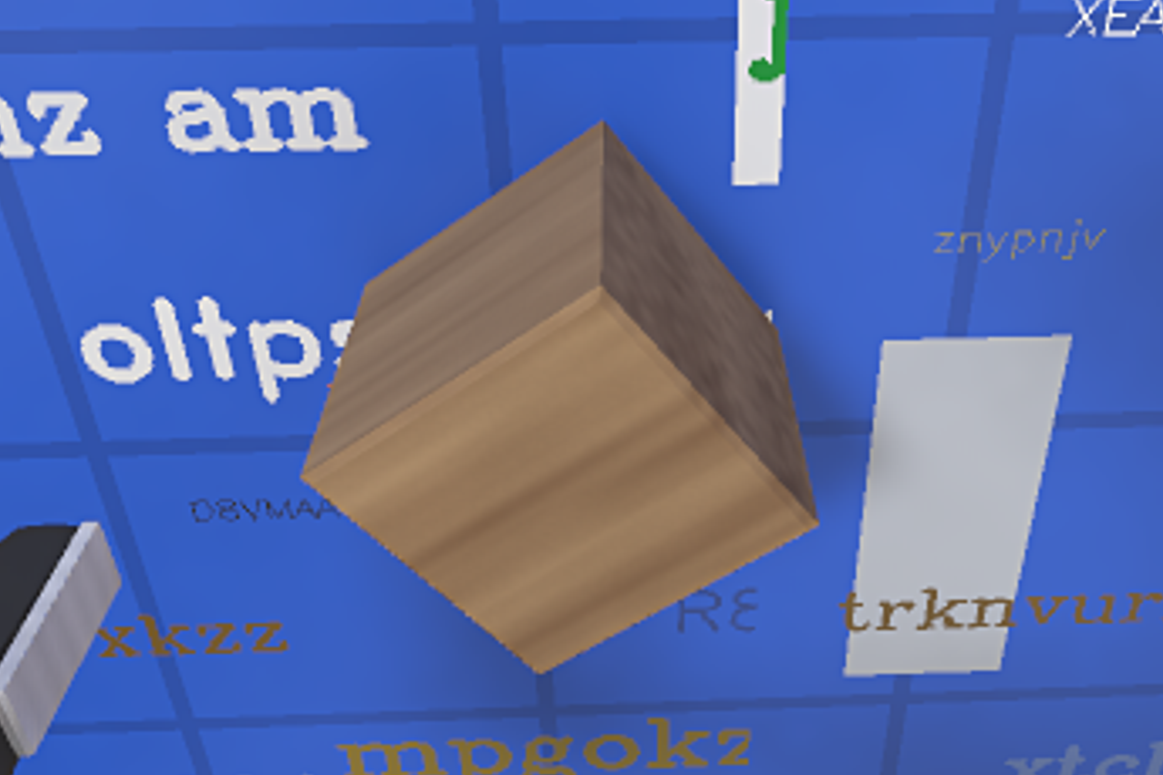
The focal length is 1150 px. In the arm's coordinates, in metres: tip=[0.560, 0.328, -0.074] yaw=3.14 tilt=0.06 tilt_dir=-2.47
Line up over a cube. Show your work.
Cube: at (564, 409)
Where the gripper would land: (663, 471)
Offset right in the picture ≈ -0.009 m
Offset up in the picture ≈ 0.008 m
Picture right, in the arm's axes = (cos(yaw), sin(yaw)) = (cos(3.14), sin(3.14)) = (-1.000, 0.002)
Picture up, in the arm's axes = (-sin(yaw), cos(yaw)) = (-0.002, -1.000)
Move = offset right * picture right + offset up * picture up = -0.009 * (-1.000, 0.002) + 0.008 * (-0.002, -1.000) = (0.009, -0.008) m
Target = tip + move = (0.560, 0.328) + (0.009, -0.008) = (0.569, 0.320) m
Distance to move = sqrt(0.009^2 + (-0.008)^2) = 0.012 m
Lined up to begin with (within 0.02 m)? 0.012 < 0.02, so yes
